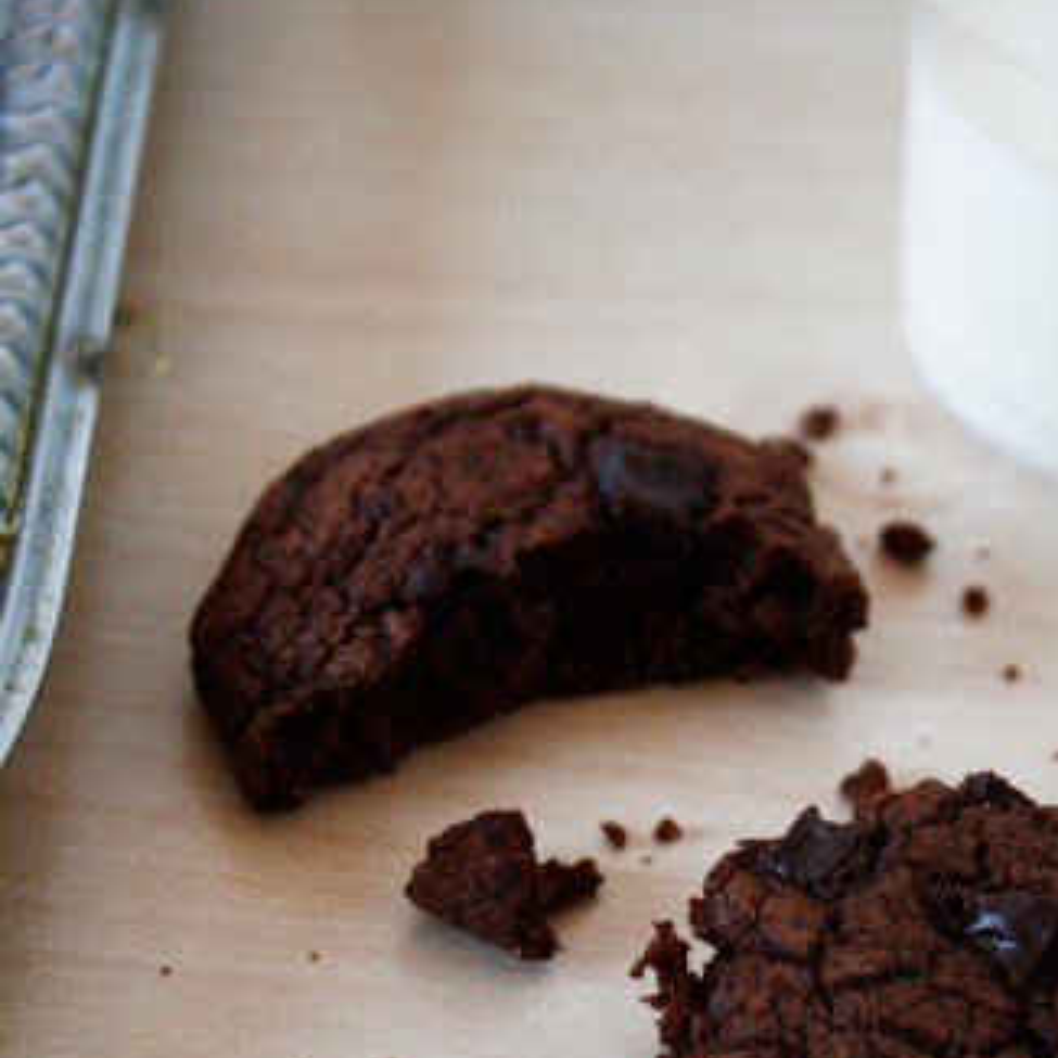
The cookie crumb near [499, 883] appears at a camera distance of 39.8 cm.
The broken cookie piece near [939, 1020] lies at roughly 37.4 cm from the camera.
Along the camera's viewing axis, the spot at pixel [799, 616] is 43.3 cm out.
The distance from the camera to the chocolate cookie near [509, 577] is 41.9 cm.
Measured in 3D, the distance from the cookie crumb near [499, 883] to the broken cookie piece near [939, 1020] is 5.0 cm.
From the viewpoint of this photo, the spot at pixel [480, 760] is 42.5 cm away.
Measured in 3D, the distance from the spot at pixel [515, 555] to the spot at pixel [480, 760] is 2.3 cm.
